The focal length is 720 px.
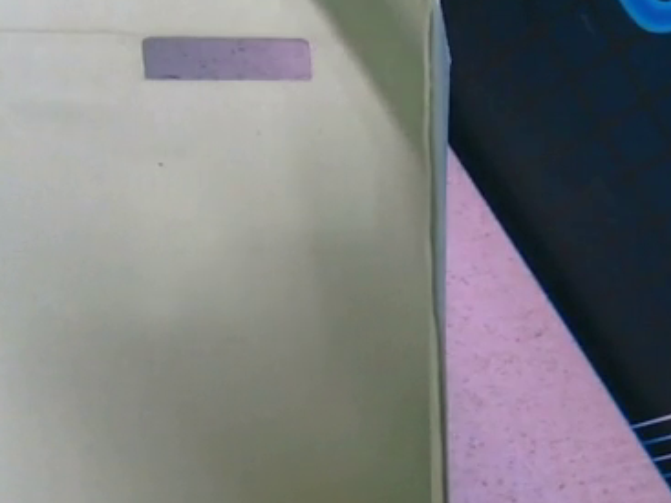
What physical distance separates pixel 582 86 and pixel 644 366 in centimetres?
22.0

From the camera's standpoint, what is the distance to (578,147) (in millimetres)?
481

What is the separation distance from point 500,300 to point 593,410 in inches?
4.63

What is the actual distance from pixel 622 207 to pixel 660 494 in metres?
0.233

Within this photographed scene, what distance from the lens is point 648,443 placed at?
55.1cm

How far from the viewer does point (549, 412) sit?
0.465m

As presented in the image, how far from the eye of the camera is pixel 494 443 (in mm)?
415

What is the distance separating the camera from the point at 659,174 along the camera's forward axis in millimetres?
461

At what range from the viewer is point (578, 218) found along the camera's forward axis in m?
0.503

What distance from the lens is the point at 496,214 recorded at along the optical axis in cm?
53.4

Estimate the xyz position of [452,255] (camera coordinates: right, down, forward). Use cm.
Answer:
(7.6, 0.2, 45.9)

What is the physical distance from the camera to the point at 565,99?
0.473 meters

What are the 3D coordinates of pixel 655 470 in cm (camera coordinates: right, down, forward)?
(25.3, 17.4, 52.8)

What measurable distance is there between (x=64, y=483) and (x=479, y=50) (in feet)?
1.352

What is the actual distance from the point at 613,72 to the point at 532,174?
0.090 m

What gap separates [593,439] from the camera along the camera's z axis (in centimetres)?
48.7

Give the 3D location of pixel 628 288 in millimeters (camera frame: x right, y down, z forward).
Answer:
(215, 26, 505)
